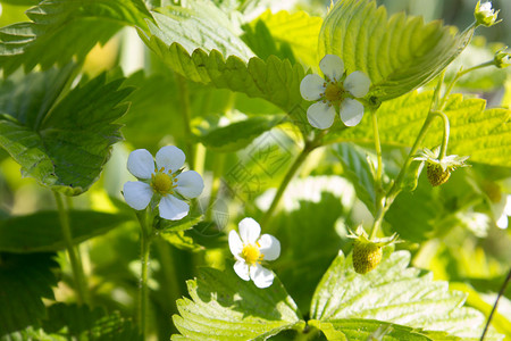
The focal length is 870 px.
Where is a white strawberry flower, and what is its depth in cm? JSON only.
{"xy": [161, 182], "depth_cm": 18.4}
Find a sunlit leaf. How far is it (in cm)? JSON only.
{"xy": [239, 133], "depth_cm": 21.7}
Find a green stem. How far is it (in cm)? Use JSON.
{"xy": [377, 175], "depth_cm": 18.9}
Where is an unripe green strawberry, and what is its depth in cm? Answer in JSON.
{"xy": [366, 256], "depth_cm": 18.1}
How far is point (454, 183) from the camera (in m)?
0.241
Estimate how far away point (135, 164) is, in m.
0.183
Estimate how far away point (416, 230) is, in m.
0.223
